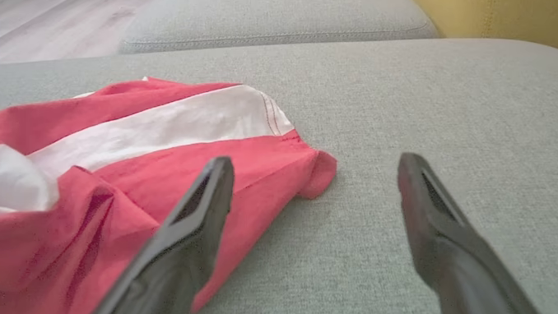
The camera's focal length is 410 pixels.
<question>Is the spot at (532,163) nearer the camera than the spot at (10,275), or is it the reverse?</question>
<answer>the spot at (10,275)</answer>
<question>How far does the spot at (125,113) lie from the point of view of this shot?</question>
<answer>26.3 centimetres</answer>
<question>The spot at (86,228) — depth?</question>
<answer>20.0 centimetres</answer>
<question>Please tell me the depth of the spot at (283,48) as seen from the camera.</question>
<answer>47.5 centimetres</answer>
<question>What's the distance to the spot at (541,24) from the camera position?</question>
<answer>57.2 centimetres</answer>
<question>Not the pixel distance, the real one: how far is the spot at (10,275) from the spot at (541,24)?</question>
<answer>69.1 centimetres</answer>
